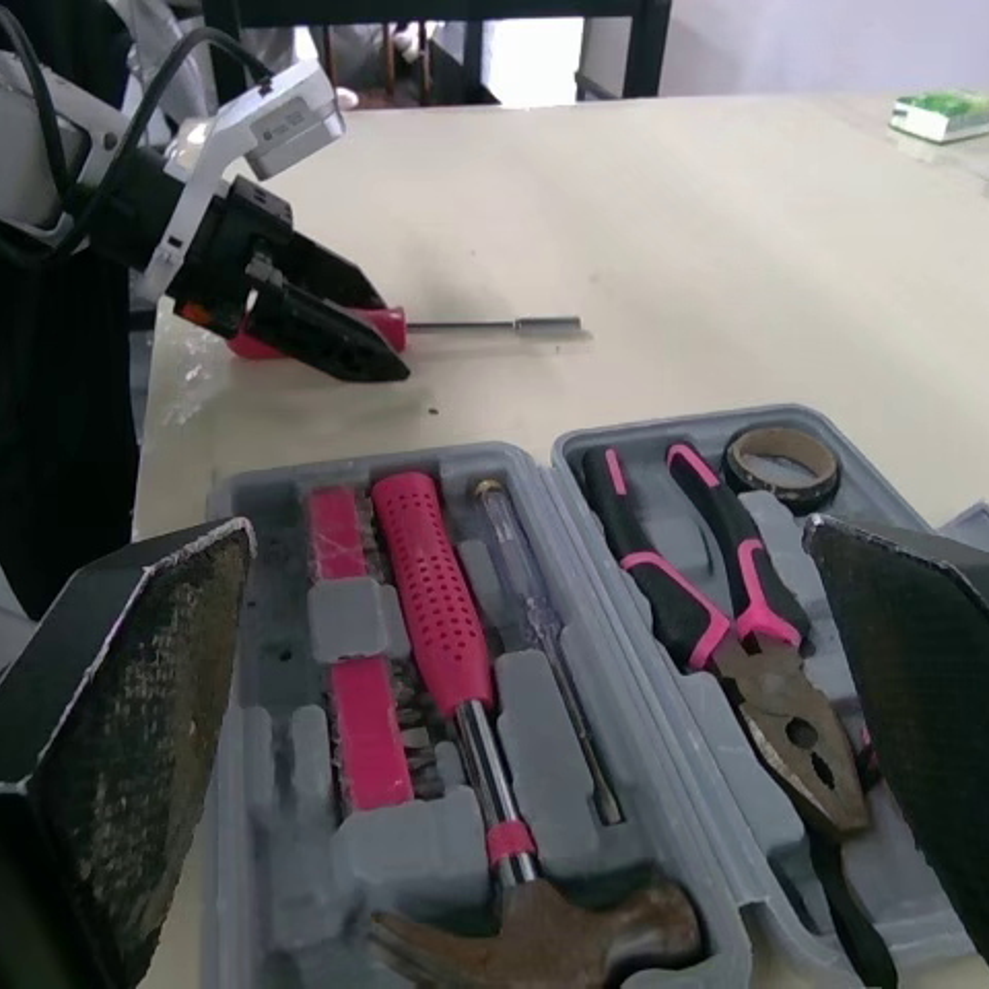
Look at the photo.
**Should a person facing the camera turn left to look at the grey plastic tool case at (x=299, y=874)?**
no

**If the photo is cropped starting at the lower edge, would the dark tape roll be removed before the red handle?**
no

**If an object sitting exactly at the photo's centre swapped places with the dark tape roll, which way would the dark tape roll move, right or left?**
left

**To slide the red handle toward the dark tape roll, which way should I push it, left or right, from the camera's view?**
right

